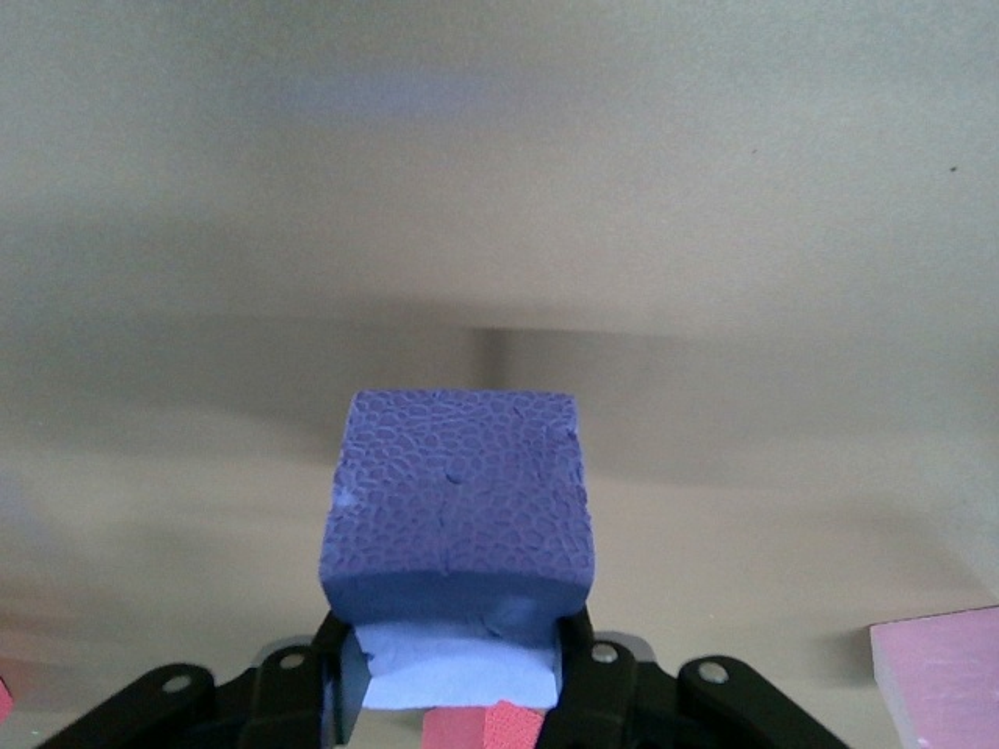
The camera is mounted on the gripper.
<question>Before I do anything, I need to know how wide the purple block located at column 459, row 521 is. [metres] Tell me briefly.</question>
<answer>I'd estimate 0.06 meters.</answer>
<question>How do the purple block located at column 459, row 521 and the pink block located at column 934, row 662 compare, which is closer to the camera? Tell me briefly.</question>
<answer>The purple block, I think.</answer>
